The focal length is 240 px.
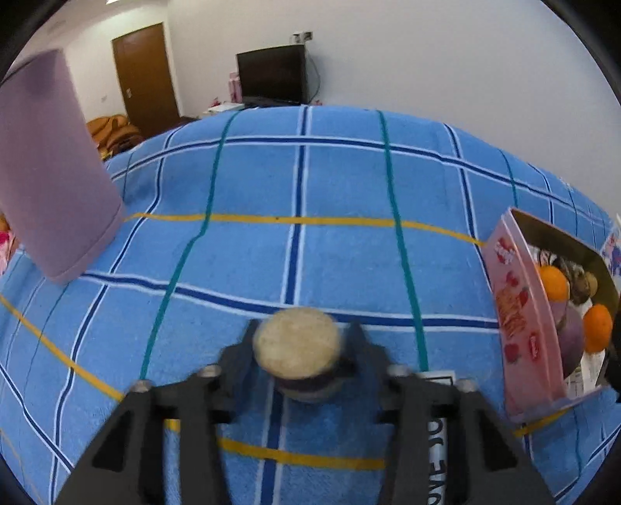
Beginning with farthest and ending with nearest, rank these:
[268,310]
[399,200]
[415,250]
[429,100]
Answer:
[429,100], [399,200], [415,250], [268,310]

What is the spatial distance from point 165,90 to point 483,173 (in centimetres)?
441.1

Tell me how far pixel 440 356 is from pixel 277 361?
0.307 ft

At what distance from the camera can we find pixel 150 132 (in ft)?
9.52

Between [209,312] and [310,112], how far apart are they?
0.21 meters

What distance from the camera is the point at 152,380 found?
104 mm

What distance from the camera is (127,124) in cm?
220.3

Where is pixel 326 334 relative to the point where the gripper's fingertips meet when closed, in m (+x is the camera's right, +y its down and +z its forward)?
(0.009, -0.008, -0.039)

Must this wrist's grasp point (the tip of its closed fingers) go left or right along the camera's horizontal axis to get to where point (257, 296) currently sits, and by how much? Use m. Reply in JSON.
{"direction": "left", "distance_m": 0.028}

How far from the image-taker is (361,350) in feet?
0.30

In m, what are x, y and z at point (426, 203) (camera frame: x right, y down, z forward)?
(0.105, -0.053, 0.180)

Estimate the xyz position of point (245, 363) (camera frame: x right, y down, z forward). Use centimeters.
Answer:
(-2.3, 3.7, 8.4)

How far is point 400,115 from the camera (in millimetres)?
198

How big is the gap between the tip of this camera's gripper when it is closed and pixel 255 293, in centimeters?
3.7

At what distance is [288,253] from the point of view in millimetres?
164

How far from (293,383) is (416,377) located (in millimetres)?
46

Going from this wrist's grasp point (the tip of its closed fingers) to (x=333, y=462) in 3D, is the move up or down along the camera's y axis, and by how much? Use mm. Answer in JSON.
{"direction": "down", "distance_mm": 56}

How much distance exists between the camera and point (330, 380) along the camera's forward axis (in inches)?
3.50

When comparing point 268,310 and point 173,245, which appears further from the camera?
point 173,245

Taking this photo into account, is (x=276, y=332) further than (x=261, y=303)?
No

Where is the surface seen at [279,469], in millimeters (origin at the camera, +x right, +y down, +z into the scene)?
(-12, 95, 80)

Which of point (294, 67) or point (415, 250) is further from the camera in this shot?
point (294, 67)

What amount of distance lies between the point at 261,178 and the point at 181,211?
83 mm

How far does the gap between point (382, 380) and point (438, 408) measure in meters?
0.03

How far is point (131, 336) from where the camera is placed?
119 mm

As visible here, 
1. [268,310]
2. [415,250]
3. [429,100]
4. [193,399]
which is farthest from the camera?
[429,100]

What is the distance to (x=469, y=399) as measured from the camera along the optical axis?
2.19 inches
